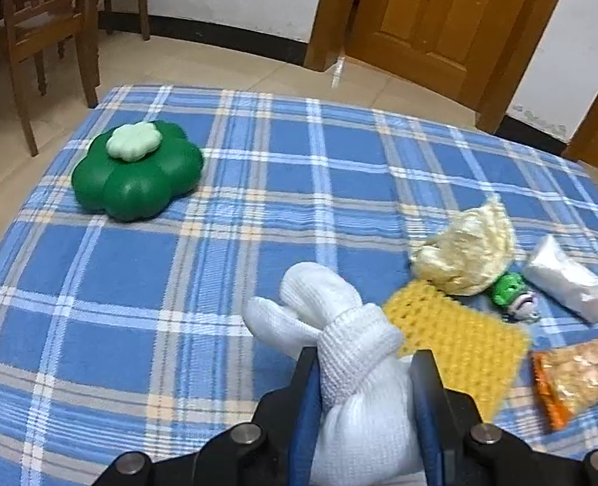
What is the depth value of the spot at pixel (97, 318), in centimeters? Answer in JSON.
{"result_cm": 19}
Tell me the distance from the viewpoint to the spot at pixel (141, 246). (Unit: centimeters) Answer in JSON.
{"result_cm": 23}
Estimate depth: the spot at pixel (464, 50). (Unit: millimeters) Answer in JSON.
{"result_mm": 1665}
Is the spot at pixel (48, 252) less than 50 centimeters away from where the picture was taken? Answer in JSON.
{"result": true}
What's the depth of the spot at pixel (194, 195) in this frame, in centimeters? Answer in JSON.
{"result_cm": 27}
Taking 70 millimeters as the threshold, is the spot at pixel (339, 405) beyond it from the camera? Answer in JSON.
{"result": true}
